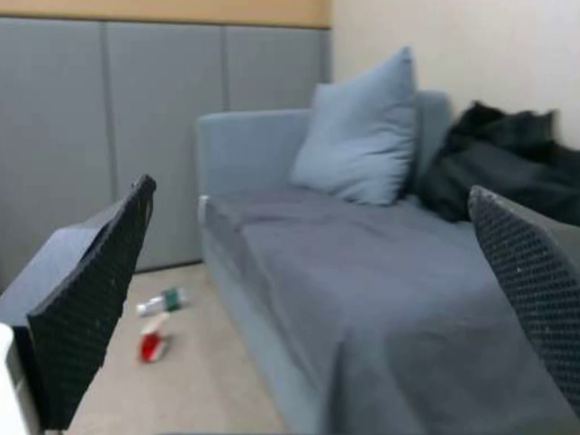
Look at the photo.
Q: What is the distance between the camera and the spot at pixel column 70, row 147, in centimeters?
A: 167 centimeters
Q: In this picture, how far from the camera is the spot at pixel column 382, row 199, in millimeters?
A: 1195 millimeters
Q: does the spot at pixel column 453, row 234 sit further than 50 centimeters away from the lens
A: Yes
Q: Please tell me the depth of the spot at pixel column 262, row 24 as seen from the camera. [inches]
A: 77 inches
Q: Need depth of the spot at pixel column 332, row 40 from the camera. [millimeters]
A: 2020 millimeters
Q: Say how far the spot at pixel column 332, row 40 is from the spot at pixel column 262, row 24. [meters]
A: 0.40 meters
